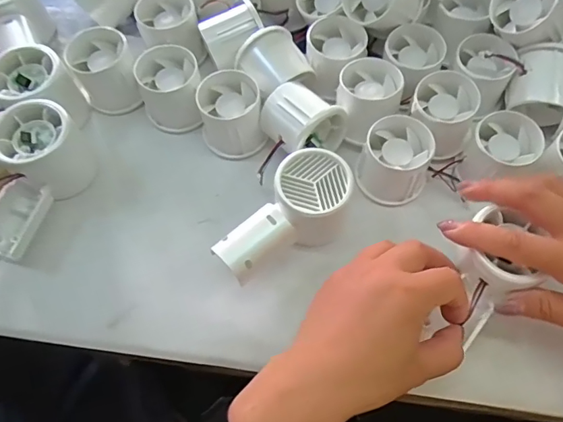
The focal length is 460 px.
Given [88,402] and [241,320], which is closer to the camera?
[241,320]

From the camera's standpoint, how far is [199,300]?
1.141 ft

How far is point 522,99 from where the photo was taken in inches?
14.60

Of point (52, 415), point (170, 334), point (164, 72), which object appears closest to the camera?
point (170, 334)

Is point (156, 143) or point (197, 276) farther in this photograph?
point (156, 143)

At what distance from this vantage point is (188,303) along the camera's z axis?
0.35m

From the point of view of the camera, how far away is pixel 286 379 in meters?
0.24

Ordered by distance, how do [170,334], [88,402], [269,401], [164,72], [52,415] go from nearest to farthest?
[269,401] < [170,334] < [164,72] < [52,415] < [88,402]

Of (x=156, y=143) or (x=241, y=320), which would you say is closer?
(x=241, y=320)

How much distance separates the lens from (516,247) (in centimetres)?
27.3

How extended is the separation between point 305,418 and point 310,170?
0.557 ft

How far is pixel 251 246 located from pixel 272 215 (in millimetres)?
27

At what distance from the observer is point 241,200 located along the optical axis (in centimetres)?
38.2

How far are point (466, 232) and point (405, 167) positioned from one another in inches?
3.15

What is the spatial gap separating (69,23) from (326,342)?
41.6 cm

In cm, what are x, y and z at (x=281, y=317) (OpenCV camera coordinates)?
(0.0, 8.0, 34.6)

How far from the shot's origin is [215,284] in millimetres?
352

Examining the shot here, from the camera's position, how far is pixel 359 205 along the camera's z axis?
1.230 ft

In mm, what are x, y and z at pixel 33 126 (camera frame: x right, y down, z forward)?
(-190, -65, 368)

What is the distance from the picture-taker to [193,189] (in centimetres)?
39.3

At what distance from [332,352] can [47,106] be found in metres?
0.28

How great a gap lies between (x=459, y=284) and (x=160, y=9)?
1.141 feet

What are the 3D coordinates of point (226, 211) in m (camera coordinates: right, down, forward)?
(-0.044, 0.000, 0.381)
